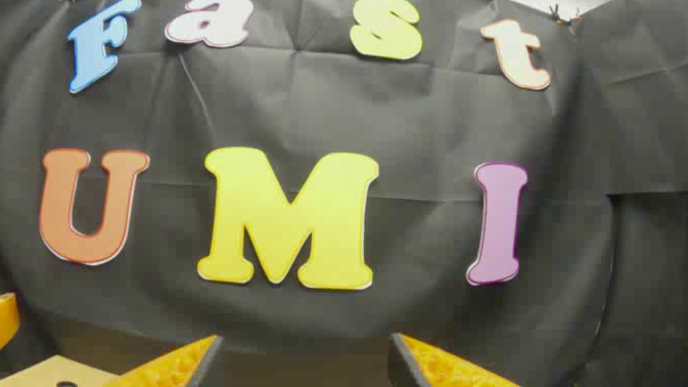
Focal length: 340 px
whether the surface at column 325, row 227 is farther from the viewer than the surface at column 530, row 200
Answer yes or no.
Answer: No
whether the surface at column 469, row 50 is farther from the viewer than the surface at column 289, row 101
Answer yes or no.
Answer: Yes
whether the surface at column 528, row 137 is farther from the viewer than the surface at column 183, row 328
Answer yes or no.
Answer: Yes
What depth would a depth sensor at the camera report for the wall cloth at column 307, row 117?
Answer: 26.8 in
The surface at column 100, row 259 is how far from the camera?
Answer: 21.0 in
